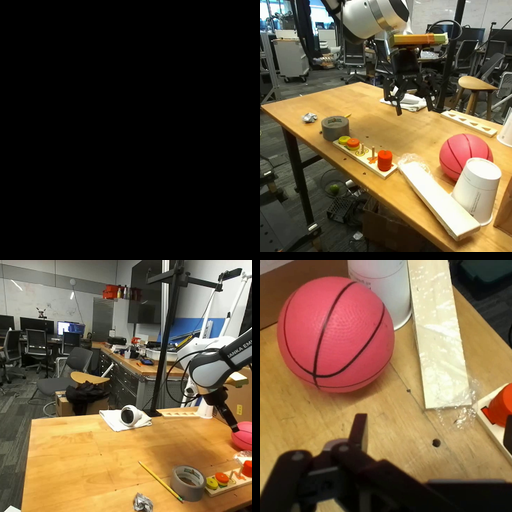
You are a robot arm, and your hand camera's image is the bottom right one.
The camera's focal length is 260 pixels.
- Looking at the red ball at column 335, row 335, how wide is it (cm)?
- approx. 11.1 centimeters
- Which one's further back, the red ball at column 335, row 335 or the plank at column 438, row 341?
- the plank
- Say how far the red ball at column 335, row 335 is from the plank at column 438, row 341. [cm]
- approx. 14.2 centimeters
